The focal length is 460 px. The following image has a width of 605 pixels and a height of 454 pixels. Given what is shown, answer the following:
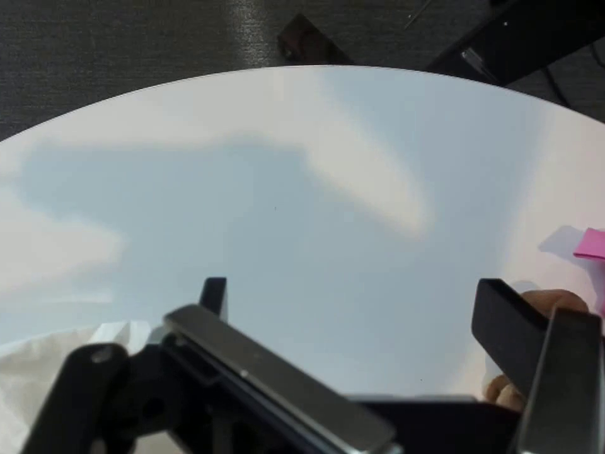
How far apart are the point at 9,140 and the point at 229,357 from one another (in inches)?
12.09

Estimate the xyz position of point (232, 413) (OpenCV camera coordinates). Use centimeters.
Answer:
(-1.4, 3.7, 9.1)

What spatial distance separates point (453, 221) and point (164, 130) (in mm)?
216

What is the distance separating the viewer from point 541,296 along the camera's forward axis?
321 millimetres

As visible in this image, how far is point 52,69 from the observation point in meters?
1.10

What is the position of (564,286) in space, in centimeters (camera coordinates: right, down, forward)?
(18.7, 4.3, 34.7)

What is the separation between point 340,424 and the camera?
0.245 feet

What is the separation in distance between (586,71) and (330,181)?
1299 millimetres

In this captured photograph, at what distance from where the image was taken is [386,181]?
33.5cm

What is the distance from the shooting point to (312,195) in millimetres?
330

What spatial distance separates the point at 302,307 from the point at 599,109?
133.0 centimetres

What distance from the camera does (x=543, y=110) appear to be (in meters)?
0.35

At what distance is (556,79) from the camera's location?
131.2 cm

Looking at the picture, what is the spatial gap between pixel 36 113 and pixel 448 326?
3.689ft

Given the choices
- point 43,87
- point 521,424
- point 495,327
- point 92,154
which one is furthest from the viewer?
point 43,87

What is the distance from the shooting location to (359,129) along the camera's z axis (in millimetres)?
334

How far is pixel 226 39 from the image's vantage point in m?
1.15

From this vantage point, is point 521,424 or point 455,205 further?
point 455,205

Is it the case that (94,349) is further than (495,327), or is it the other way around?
(495,327)

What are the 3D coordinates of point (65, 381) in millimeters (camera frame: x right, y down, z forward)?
(-47, 31, 89)

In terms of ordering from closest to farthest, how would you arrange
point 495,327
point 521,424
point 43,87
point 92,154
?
1. point 521,424
2. point 495,327
3. point 92,154
4. point 43,87

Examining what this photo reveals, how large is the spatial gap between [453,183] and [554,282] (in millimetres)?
101

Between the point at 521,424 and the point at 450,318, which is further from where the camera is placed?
the point at 450,318
